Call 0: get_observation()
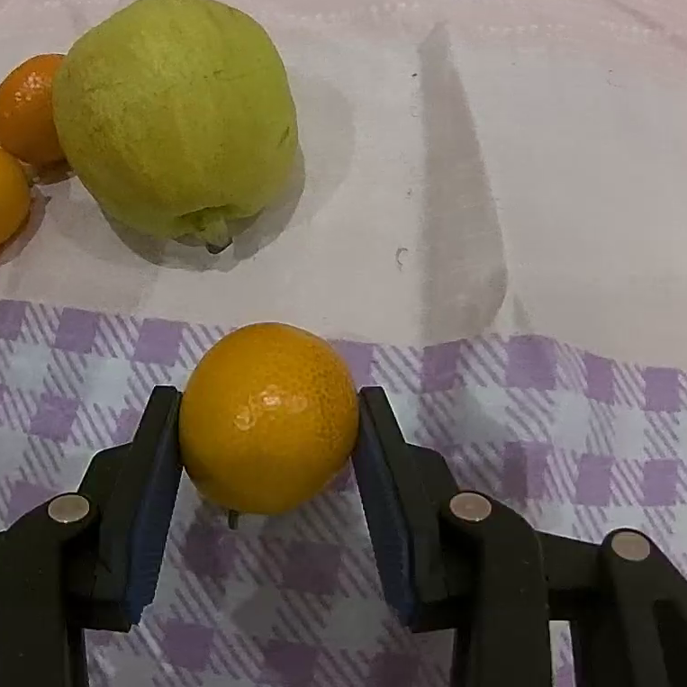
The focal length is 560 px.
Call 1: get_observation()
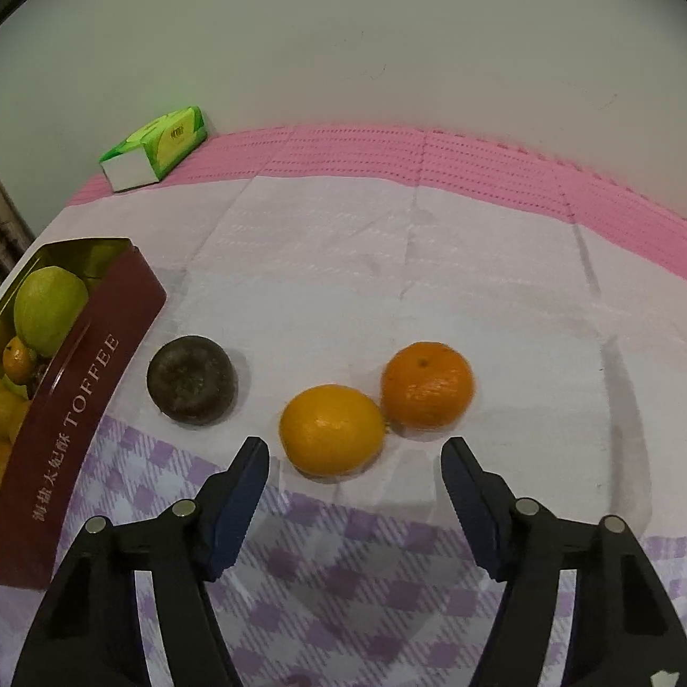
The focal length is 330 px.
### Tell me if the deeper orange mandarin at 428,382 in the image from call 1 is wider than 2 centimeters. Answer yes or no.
yes

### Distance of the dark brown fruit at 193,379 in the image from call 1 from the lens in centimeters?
Depth: 13.4 centimeters.

